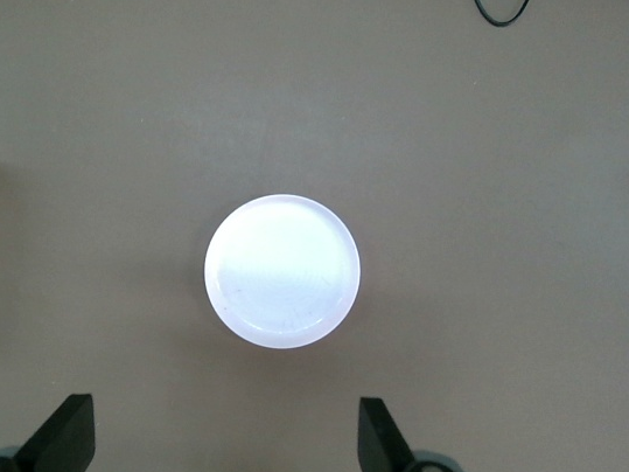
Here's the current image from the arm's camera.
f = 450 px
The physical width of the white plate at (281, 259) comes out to 185 millimeters.
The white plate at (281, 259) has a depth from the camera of 553 millimeters.
